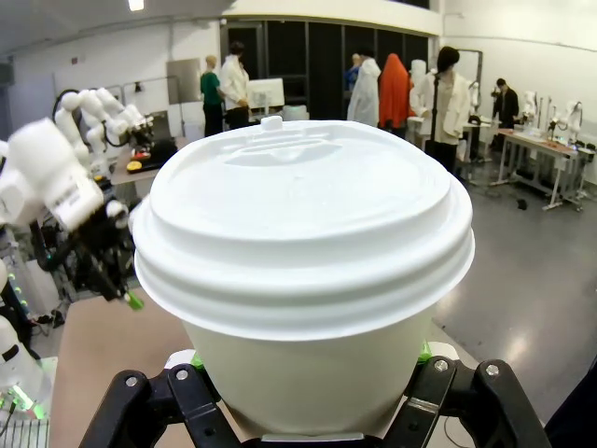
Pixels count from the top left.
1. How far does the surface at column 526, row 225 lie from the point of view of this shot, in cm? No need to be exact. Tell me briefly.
Maybe 314 cm.
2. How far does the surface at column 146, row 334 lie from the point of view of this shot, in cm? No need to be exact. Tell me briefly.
Maybe 74 cm.
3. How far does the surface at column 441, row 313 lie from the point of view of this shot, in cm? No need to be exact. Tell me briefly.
Maybe 205 cm.
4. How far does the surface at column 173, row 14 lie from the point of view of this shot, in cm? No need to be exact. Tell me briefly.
Maybe 471 cm.
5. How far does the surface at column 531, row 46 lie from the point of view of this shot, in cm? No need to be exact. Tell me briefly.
Maybe 463 cm.
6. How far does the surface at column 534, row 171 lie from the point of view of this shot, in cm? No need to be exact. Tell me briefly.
Maybe 410 cm.
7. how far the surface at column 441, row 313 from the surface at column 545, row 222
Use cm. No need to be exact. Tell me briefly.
Around 232 cm.
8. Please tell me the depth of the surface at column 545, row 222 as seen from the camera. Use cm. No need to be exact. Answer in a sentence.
It's roughly 321 cm from the lens.
